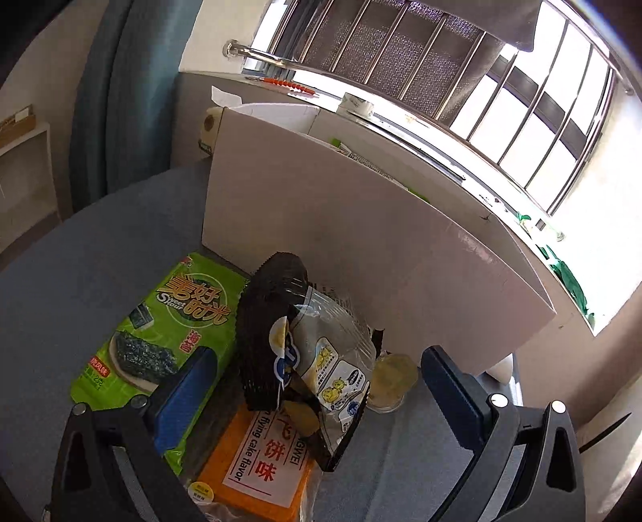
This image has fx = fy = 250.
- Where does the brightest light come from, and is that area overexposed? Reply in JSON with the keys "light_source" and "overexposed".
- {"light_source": "window", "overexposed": true}
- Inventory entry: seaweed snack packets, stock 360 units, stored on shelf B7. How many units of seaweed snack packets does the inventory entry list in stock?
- The entry lists 360 units in stock.
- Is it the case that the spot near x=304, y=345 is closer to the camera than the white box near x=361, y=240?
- yes
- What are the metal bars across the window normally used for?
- They are normally used to stop people from getting in or falling out through the window.
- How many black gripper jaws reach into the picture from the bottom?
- Two black gripper jaws reach into the picture.
